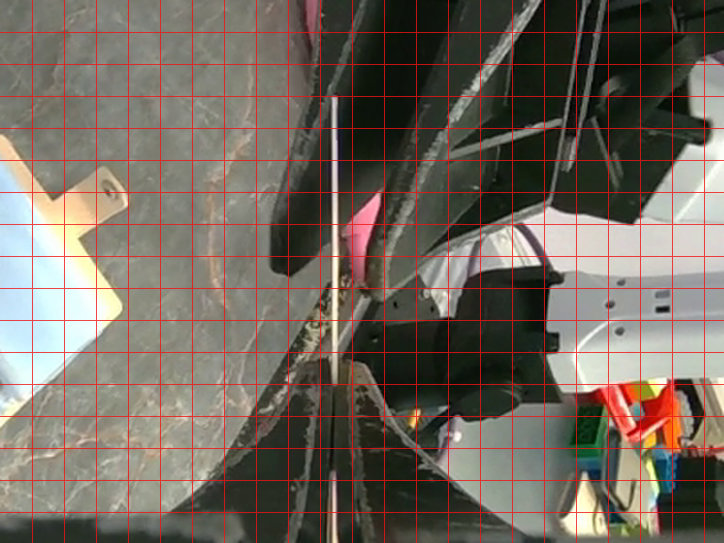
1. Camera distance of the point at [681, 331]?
The range from the camera to the point at [681, 331] is 43.3 cm.
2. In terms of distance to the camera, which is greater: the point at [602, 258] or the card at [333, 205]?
Of the point at [602, 258] and the card at [333, 205], the one with the larger depth is the point at [602, 258].
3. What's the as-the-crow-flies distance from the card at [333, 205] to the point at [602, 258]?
Going straight from the card at [333, 205] to the point at [602, 258] covers 68.8 cm.
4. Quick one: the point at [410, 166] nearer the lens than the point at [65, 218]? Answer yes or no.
Yes
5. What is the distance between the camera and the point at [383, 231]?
Relative to the camera, the point at [383, 231] sits at a depth of 15.9 cm.
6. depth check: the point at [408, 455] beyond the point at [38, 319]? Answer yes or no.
No
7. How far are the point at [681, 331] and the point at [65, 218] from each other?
The Euclidean distance from the point at [681, 331] to the point at [65, 218] measures 33.3 cm.
